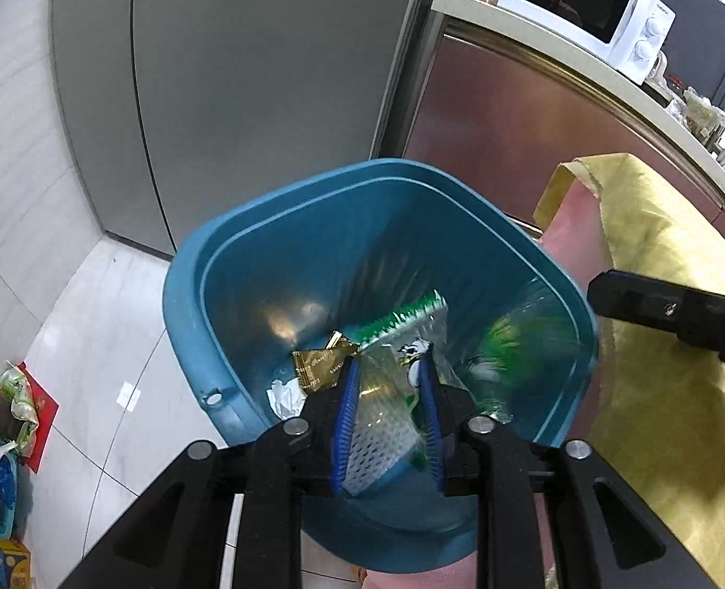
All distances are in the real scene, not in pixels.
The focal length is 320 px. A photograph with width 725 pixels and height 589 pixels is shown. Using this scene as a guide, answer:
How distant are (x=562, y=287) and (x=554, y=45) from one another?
421 millimetres

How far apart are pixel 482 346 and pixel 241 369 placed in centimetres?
18.4

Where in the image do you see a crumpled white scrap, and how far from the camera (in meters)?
(285, 397), 0.281 meters

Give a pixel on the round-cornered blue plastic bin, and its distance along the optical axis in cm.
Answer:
[333, 176], 18.5 cm

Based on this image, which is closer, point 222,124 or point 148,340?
point 222,124

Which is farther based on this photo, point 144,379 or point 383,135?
point 144,379

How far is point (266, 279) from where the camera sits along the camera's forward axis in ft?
0.66

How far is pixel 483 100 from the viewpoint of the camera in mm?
431

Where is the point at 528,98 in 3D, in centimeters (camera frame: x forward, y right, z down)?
(40.1, 26.3, -31.7)

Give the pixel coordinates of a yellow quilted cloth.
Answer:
(664, 398)

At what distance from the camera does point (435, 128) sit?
498mm

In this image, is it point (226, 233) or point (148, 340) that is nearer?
point (226, 233)

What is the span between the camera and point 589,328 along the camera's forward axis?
6.17 inches

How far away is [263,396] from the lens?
27.1 cm

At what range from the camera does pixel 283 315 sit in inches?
9.78

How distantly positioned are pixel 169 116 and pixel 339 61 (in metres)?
0.37

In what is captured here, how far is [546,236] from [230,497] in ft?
1.50

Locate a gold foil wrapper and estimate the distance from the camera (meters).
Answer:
(322, 366), 0.300 meters

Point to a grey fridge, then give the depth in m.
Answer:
[254, 74], 0.394 m

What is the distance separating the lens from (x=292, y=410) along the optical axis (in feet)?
0.90

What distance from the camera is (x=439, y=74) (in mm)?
418

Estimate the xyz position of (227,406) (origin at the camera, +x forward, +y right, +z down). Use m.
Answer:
(0.103, -0.049, 0.040)
